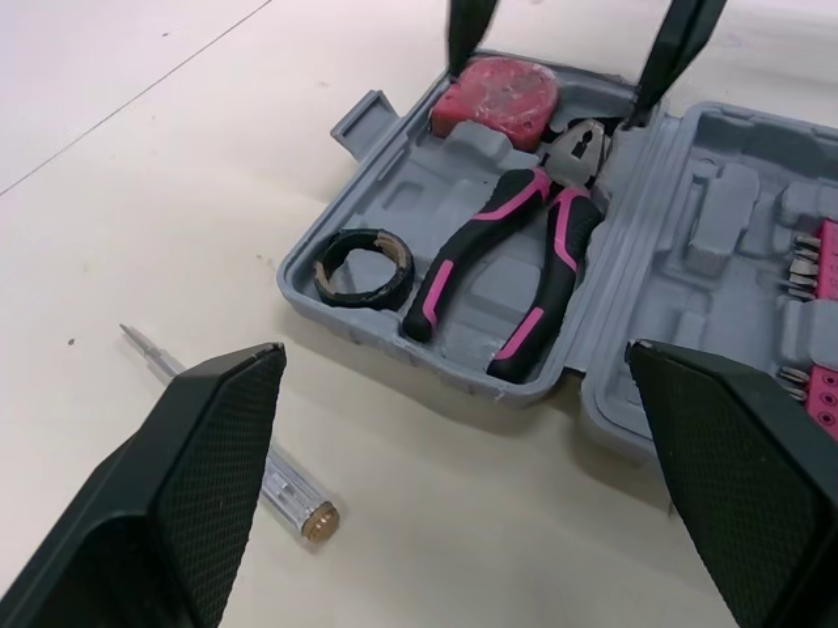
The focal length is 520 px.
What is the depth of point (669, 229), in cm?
21.9
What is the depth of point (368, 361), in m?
0.204
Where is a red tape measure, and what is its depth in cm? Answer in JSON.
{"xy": [513, 96], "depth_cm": 27.7}
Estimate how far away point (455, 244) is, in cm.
21.7
